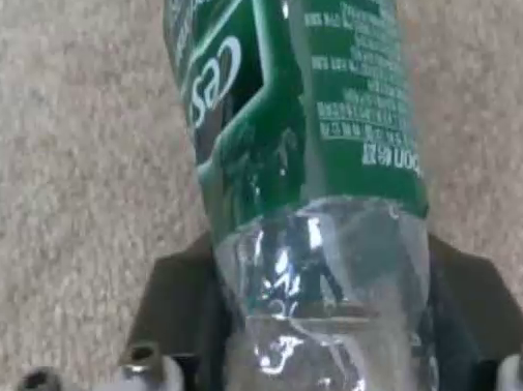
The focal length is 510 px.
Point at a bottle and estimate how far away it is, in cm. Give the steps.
Position in the image: (282, 39)
Endpoints: (215, 245), (423, 218)
Span in pixels = √((423 − 215)² + (245 − 218)²) = 210 px
Physical span ≈ 4.4 cm
Depth = focal length × physical span / span in pixels = 510 × 4.4 / 210 = 10.7 cm
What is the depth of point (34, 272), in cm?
16.1
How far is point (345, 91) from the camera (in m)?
0.100
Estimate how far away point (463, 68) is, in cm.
15.8
